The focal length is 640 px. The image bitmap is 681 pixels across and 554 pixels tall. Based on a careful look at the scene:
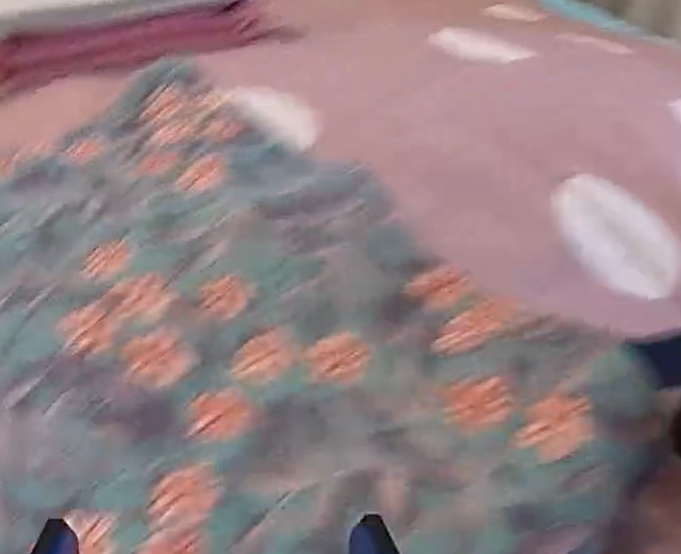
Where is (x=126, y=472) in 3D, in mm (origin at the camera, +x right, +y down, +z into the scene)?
(-62, 56, 174)

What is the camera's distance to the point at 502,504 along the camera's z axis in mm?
174

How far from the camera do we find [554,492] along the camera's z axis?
17.5 centimetres

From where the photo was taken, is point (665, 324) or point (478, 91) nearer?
point (665, 324)

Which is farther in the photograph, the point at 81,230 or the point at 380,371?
the point at 81,230

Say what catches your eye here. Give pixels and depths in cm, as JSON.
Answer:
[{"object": "teal floral garment", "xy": [38, 424], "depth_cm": 17.9}, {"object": "pink dotted blanket", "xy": [485, 128], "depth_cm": 33.2}]

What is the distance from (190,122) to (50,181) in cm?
7.1

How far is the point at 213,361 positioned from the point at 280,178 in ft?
0.308

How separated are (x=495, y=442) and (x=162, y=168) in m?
0.176

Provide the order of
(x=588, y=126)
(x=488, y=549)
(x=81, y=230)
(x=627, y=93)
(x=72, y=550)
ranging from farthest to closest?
(x=627, y=93) → (x=588, y=126) → (x=81, y=230) → (x=488, y=549) → (x=72, y=550)

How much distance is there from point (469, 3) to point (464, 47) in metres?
0.349

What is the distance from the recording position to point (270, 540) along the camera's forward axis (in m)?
0.168

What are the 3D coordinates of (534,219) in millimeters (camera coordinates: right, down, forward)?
(89, -28, 285)

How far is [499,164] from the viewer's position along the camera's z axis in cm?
30.9

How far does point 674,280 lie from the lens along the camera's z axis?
0.913ft

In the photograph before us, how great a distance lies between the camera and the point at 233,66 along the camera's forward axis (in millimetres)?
367

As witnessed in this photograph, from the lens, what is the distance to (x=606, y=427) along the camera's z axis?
0.188m

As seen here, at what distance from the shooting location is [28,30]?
0.314 metres
